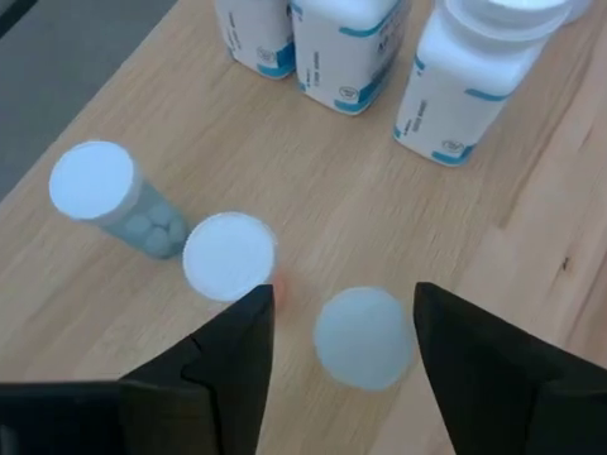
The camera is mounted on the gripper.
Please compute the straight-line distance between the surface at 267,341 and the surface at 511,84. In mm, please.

~111 mm

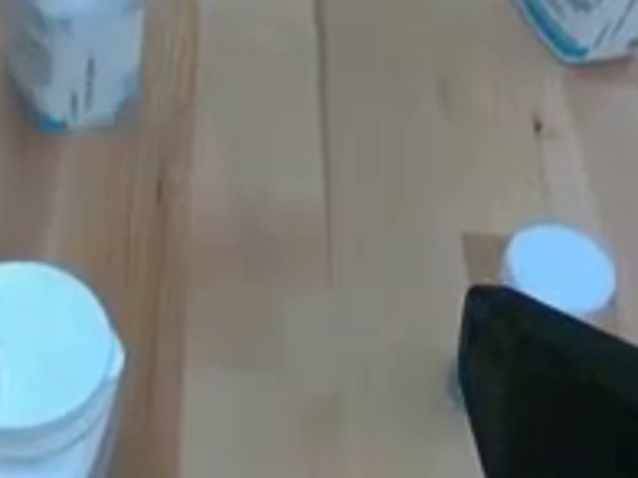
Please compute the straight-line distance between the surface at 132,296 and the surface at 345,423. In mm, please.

~72 mm

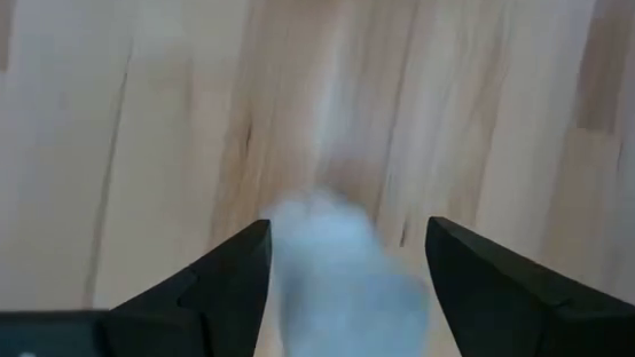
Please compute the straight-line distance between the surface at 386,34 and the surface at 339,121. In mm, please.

~47 mm

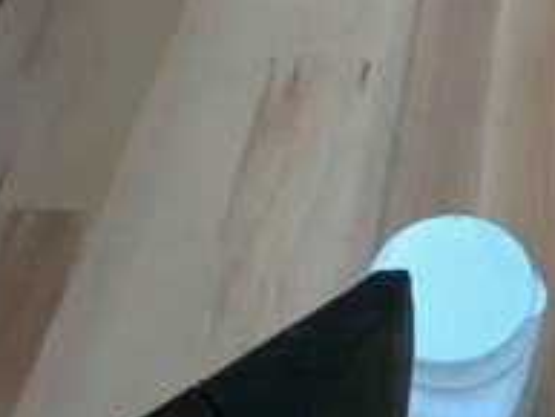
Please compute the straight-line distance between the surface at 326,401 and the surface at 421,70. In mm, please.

~301 mm

